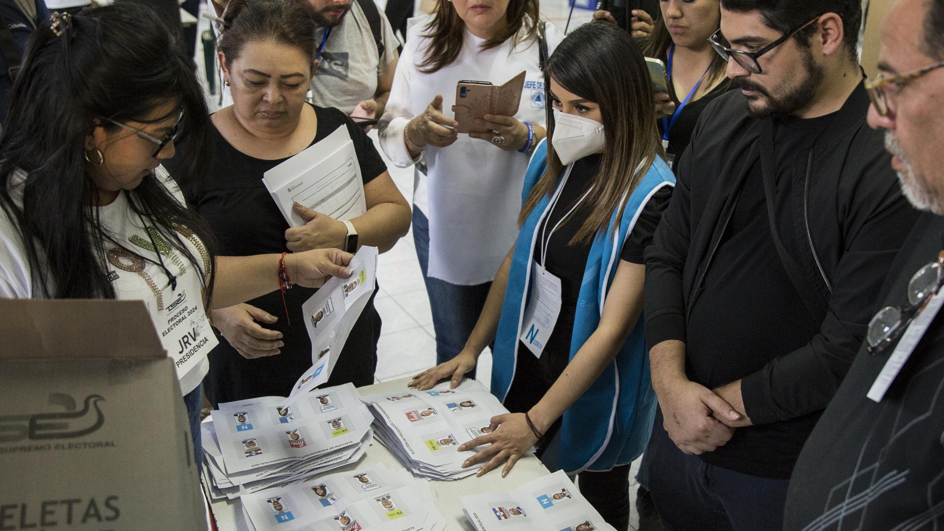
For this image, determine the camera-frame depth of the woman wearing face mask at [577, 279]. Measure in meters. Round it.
1.7 m
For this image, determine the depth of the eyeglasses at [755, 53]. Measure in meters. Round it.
1.4 m
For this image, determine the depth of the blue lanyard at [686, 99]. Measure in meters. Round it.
2.1 m
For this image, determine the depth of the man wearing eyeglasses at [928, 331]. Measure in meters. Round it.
1.0 m
